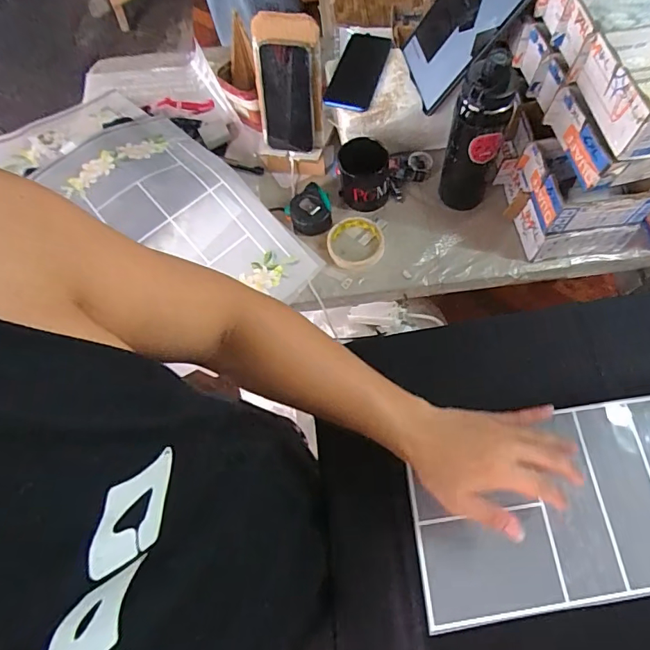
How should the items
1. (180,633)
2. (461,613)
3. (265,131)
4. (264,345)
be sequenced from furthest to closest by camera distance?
1. (265,131)
2. (461,613)
3. (264,345)
4. (180,633)

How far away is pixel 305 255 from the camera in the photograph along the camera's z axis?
759mm

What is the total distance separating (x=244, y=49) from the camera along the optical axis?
80.6cm

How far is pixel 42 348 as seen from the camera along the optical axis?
237 millimetres

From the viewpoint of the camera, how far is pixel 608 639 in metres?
0.440

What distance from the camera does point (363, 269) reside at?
2.487ft

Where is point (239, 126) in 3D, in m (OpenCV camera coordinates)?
(-0.169, -0.404, 0.921)

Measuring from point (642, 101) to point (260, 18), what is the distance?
547mm

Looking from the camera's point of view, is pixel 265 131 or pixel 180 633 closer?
pixel 180 633

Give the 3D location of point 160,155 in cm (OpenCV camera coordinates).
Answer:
(-27.7, -29.7, 81.2)

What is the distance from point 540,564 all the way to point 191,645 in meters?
0.339

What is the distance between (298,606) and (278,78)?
72.2 centimetres

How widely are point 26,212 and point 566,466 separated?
0.481 metres

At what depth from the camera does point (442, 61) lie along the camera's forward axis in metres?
0.705

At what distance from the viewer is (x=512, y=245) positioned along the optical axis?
75.5cm

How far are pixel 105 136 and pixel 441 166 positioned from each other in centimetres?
60.9

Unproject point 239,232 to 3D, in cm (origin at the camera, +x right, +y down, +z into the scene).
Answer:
(-13.5, -15.6, 76.7)

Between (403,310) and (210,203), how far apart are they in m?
0.372

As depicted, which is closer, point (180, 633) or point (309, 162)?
point (180, 633)

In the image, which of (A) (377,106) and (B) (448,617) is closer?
(B) (448,617)

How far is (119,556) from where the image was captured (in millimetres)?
244

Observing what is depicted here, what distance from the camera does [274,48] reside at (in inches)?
27.16

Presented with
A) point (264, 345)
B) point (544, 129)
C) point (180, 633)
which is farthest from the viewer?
point (544, 129)
